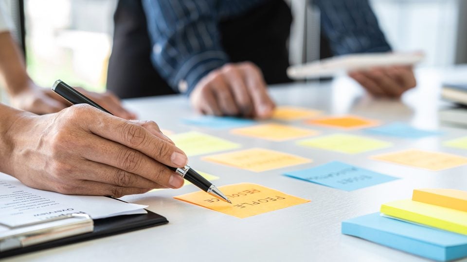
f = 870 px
**How long is the black ballpoint pen near (182, 171) in actual size? No need to be exact.**
155 millimeters

**I'd like the real length of the blue sticky note near (341, 176), please. No need to be exact.**
93 millimeters

**What's the end-to-end length of the orange sticky note near (243, 200)? No need to be exact.**
100 millimeters

